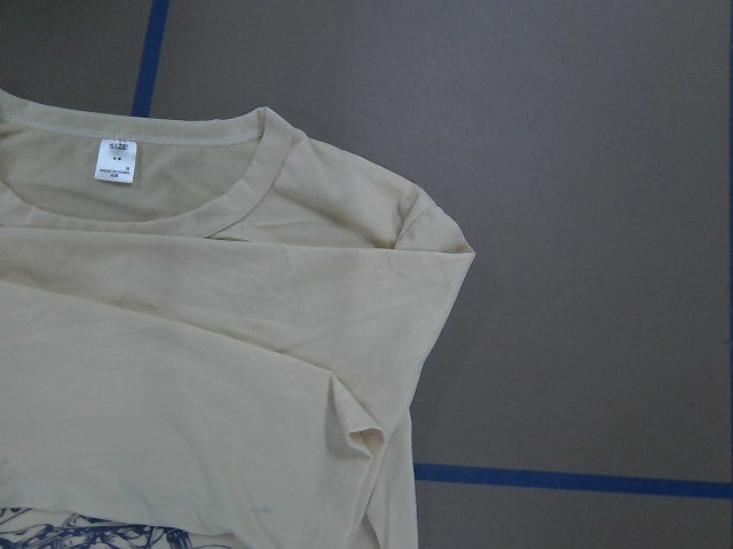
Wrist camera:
### Looking at this photo, what's the depth of the spot at pixel (41,177)? Answer in mm.
Approximately 292 millimetres.

### How much distance lies between the spot at pixel (509,187) and the spot at pixel (8,348), point to point? Answer in mm.
Somewhere around 300 millimetres.

### quick q: the spot at pixel (234,423) under 400 millimetres from the cam?
Yes.

### Does the camera see the spot at pixel (531,257) at a greater distance than the spot at pixel (8,348)?
Yes.

### how far is the spot at pixel (381,383) from the spot at pixel (531,257) in real life
Answer in mm.
Close to 124 millimetres.

### What depth would a depth sensor at the camera report for the spot at pixel (494,214)? Answer in mm.
It's roughly 334 millimetres from the lens.

### Distance of the spot at pixel (509,187) from the lens? Answer in mm.
Roughly 339 millimetres.

### In three-dimensional space, how far apart are the spot at pixel (494,214) and the spot at pixel (234,423)? Answer in mm.
They're about 197 millimetres apart.

